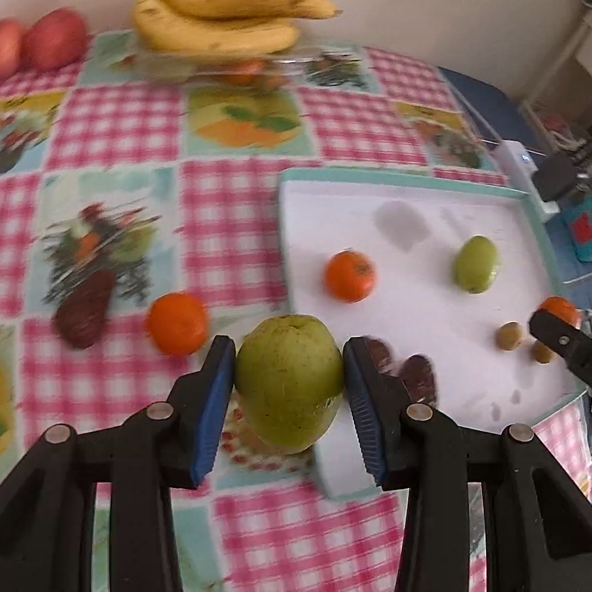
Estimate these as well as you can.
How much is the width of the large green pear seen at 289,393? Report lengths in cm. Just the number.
4
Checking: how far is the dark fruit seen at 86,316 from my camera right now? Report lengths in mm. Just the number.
180
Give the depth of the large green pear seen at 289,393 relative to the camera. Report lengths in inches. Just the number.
4
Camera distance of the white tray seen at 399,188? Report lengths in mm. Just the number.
290
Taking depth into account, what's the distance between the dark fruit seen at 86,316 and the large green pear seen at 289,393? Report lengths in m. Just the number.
0.14
